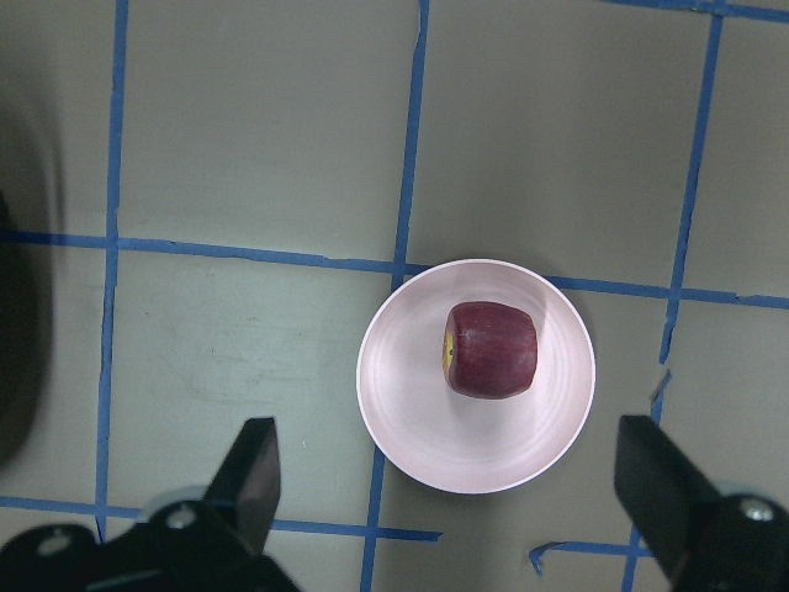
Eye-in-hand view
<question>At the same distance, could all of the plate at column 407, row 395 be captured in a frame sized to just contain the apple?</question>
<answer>no</answer>
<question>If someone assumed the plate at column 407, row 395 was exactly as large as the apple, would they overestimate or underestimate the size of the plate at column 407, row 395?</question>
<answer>underestimate</answer>
